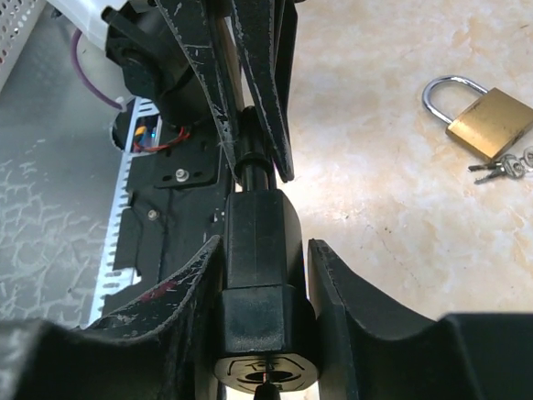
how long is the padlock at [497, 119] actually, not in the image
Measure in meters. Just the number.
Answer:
0.101
